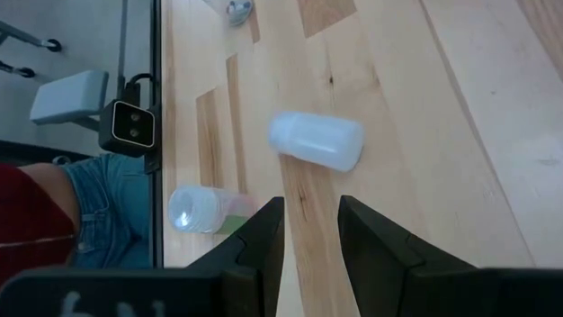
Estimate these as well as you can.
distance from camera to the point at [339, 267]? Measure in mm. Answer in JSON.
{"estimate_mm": 190}
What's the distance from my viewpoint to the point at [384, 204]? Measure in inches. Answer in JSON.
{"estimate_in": 7}
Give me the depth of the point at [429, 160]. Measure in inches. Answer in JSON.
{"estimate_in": 7}
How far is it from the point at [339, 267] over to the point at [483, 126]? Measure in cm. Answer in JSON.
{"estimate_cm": 12}
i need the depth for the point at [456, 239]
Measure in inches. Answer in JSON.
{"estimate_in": 6}
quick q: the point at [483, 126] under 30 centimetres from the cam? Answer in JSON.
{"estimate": true}
